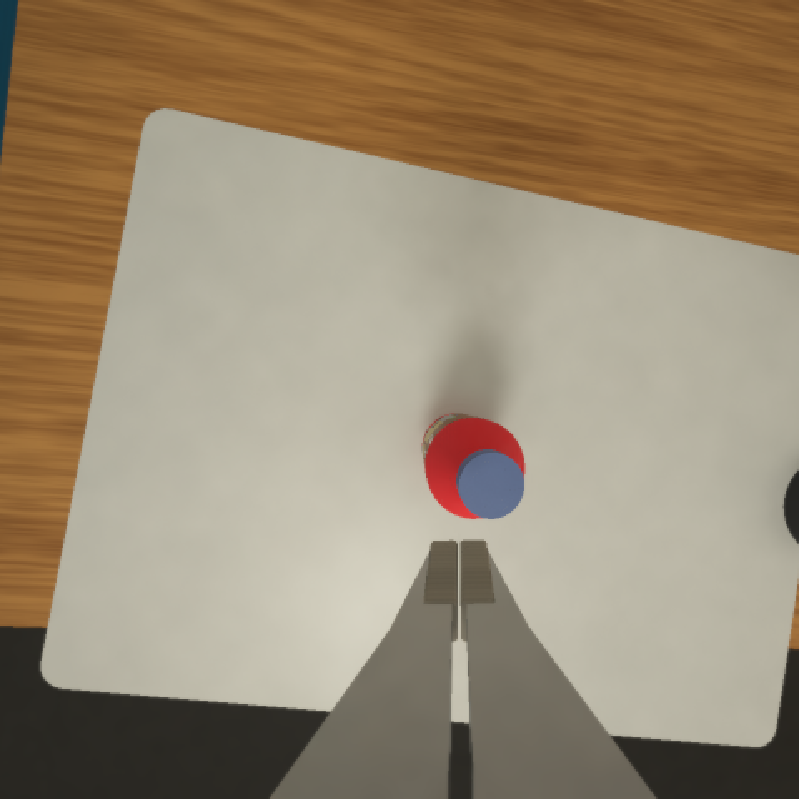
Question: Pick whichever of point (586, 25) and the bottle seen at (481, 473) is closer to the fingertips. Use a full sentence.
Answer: Of the two candidates, point (586, 25) and the bottle seen at (481, 473), the one nearest the TCP is the bottle seen at (481, 473).

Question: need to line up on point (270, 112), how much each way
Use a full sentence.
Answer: To face point (270, 112) head-on, the hand should translate 147 mm to the left and 251 mm up.

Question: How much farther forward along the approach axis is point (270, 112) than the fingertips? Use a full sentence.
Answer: The approach-axis offset between the TCP and point (270, 112) is 231 mm.

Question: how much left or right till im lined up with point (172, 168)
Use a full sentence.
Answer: To line the gripper up with point (172, 168), it needs to move 218 mm to the left.

